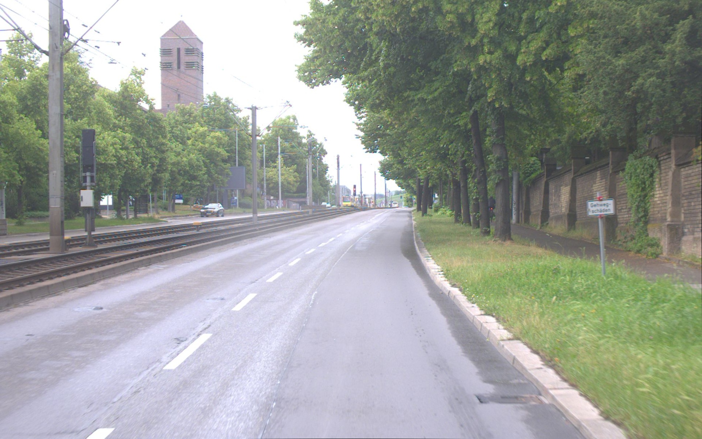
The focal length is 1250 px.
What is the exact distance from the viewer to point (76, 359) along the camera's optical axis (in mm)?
12024

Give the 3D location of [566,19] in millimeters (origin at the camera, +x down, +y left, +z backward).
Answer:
(-4878, -5471, -31510)

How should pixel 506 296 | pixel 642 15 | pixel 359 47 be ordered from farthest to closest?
1. pixel 359 47
2. pixel 642 15
3. pixel 506 296

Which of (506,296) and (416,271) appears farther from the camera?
(416,271)

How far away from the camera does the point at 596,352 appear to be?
10.5 meters

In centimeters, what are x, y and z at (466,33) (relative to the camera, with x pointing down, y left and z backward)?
(-464, -304, -3224)

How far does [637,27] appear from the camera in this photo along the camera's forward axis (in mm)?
25938

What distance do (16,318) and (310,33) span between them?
28260mm

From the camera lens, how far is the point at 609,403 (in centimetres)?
861

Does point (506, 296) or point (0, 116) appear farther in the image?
point (0, 116)

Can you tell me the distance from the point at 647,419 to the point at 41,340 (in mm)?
7860

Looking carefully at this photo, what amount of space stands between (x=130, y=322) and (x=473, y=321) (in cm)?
432

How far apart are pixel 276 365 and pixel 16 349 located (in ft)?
9.32

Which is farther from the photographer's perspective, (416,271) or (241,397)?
(416,271)

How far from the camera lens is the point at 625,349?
10172 millimetres

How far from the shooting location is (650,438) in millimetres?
7329

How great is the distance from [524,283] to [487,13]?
54.1 ft

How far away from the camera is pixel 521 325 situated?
13.7 metres

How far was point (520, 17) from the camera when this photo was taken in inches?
1282

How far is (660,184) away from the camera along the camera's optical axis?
3081cm

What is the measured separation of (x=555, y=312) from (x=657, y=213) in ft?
59.9

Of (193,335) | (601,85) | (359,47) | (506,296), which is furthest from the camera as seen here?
(359,47)

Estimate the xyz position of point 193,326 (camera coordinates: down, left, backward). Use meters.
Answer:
(1.35, 1.90, -15.34)
